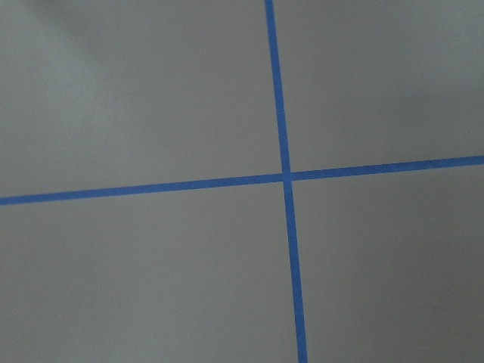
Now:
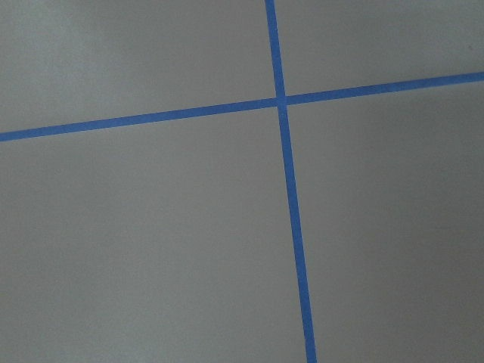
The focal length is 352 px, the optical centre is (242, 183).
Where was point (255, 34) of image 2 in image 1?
[263, 112]
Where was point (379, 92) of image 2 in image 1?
[380, 172]
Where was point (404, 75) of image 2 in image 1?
[405, 156]
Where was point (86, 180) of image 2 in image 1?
[100, 244]
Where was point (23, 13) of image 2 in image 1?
[49, 84]
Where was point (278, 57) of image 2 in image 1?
[285, 134]
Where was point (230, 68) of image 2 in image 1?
[239, 143]
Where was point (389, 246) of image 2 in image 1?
[389, 323]
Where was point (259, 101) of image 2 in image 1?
[265, 176]
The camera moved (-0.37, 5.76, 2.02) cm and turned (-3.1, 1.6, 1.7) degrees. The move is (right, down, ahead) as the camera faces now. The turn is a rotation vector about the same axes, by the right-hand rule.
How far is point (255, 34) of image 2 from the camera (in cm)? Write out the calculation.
Same point in image 1: (263, 112)
Lens distortion: small
Without the rotation = (263, 112) rotated by (3.1, -1.6, -1.7) degrees = (251, 92)
Disparity in y = 92 − 34 = 58 px
Pixels from centre = 92 − 183 = -91 px
Depth = (focal length × move down − pixels from centre × move ahead) ÷ disparity = (352 × 5.76 − (-91) × 2.02) ÷ 58 = (2027.52 − (-183.82)) ÷ 58 = 2211.34 ÷ 58 = 38.1 cm
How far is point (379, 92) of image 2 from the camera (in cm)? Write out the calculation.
Same point in image 1: (380, 172)
Lens distortion: small
Without the rotation = (380, 172) rotated by (3.1, -1.6, -1.7) degrees = (369, 149)
Disparity in y = 149 − 92 = 57 px
Pixels from centre = 149 − 183 = -34 px
Depth = (focal length × move down − pixels from centre × move ahead) ÷ disparity = (352 × 5.76 − (-34) × 2.02) ÷ 57 = (2027.52 − (-68.68)) ÷ 57 = 2096.2 ÷ 57 = 36.8 cm
